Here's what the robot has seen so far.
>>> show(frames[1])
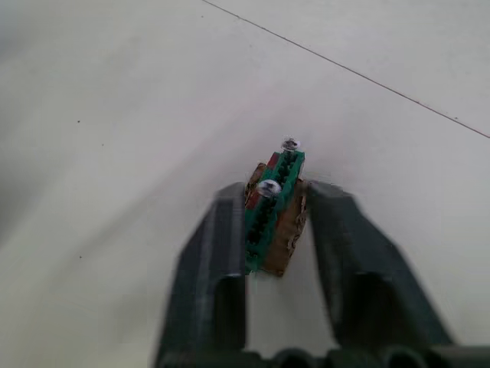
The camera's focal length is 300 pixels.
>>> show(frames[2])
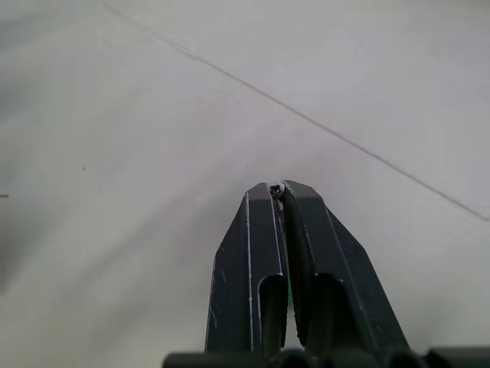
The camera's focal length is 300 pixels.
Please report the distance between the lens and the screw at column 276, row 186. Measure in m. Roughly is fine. 0.09 metres.
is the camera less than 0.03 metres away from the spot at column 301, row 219 No.
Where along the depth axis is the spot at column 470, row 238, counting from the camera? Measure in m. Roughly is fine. 0.15 metres.
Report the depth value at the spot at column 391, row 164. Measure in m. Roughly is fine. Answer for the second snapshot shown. 0.18 metres.
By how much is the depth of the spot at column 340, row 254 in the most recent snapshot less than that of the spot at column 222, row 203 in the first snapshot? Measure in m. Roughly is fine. 0.03 metres.
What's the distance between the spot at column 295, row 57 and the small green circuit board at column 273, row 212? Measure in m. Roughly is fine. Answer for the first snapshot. 0.12 metres.
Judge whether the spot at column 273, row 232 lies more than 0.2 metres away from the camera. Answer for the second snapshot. No.
